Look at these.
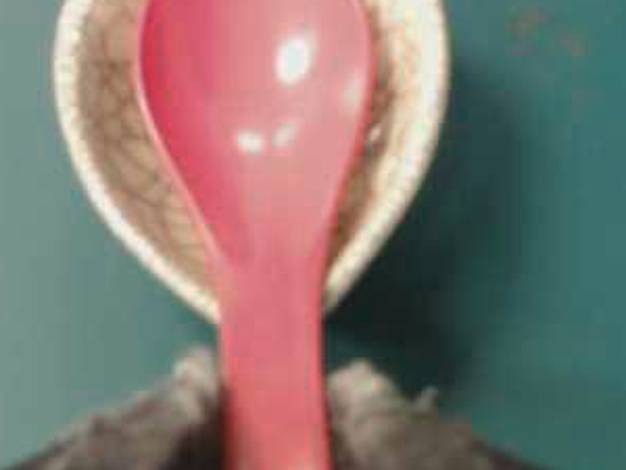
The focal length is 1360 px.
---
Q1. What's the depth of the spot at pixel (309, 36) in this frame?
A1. 21 cm.

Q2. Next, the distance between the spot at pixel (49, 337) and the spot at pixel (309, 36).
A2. 6 cm.

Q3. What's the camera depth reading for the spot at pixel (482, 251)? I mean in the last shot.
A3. 23 cm.

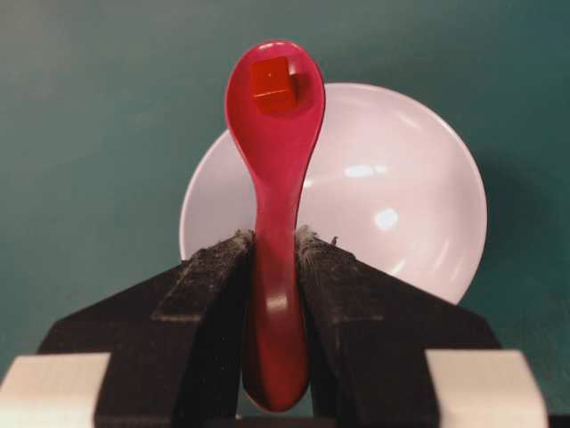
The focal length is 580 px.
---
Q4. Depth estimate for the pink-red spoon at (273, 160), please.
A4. 17 cm.

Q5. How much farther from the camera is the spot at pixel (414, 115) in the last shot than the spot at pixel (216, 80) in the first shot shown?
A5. 10 cm.

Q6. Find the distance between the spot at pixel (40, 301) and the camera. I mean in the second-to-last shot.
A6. 23 cm.

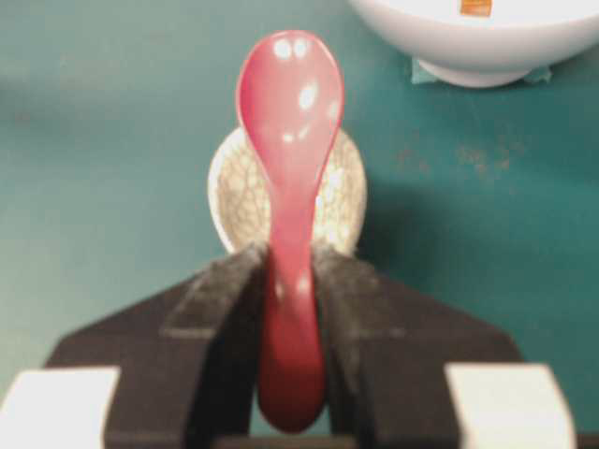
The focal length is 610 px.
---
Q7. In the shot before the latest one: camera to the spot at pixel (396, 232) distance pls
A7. 33 cm.

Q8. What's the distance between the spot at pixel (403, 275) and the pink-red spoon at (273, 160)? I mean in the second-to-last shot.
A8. 17 cm.

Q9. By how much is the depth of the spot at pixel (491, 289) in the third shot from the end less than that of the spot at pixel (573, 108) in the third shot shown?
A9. 6 cm.

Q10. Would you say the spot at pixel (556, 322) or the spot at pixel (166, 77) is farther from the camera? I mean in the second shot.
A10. The spot at pixel (166, 77).

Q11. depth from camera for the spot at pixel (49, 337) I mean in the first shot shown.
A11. 22 cm.

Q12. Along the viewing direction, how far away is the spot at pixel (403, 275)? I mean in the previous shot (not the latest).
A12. 31 cm.

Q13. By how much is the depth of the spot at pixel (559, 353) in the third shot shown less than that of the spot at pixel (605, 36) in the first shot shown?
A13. 4 cm.

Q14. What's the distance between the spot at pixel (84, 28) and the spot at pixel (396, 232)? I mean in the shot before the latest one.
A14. 32 cm.

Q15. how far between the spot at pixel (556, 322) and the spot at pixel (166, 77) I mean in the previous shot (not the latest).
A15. 31 cm.

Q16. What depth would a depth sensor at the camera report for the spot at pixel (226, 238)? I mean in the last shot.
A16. 23 cm.

